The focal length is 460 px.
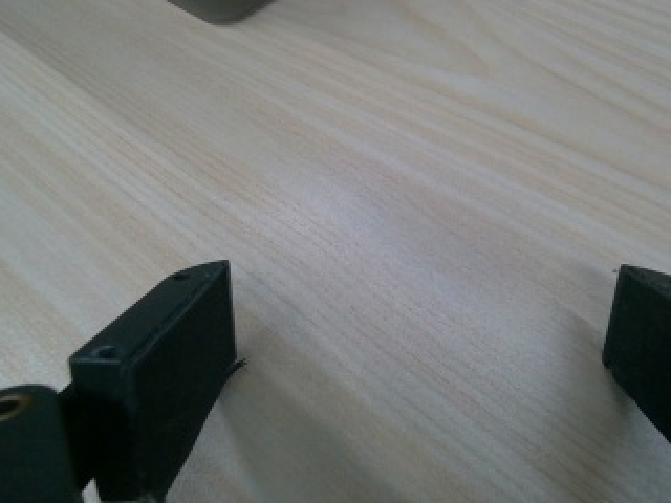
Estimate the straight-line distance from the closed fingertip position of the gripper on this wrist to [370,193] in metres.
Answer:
0.026

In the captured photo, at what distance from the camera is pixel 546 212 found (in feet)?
0.380

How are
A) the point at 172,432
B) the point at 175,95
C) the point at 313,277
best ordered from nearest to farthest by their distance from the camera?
the point at 172,432 < the point at 313,277 < the point at 175,95

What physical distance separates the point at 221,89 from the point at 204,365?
0.098 metres

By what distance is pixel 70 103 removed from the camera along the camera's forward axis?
146mm

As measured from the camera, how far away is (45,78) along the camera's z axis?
0.499 ft

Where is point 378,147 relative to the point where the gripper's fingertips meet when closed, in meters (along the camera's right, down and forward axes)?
(-0.006, -0.036, 0.018)

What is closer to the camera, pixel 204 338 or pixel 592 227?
pixel 204 338

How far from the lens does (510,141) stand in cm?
12.8

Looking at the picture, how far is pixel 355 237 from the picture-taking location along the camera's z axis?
0.381 feet

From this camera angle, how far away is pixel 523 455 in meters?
0.089

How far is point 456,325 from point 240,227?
5.9cm

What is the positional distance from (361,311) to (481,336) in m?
0.028

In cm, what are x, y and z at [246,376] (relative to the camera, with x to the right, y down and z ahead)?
(-1.9, 2.7, 10.2)

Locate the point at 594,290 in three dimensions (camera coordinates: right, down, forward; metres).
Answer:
(0.062, 0.009, 0.105)

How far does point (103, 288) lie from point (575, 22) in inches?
6.66

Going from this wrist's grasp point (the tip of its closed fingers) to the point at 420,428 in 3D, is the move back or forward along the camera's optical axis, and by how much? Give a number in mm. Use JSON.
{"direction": "back", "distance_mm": 18}

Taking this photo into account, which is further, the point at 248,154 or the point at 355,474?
the point at 248,154

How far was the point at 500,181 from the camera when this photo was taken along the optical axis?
0.121 m

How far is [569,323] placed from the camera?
0.101 m

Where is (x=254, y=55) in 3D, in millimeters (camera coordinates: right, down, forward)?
(-26, -64, 152)

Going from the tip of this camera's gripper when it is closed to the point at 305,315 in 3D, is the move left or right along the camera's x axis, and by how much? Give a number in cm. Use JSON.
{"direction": "left", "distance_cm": 2.5}

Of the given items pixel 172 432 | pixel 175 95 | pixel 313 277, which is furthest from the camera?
pixel 175 95

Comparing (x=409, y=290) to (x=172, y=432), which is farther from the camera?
(x=409, y=290)

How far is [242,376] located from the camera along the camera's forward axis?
0.334ft

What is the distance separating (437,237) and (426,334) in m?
0.026

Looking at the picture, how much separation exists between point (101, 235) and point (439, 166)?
0.091 metres
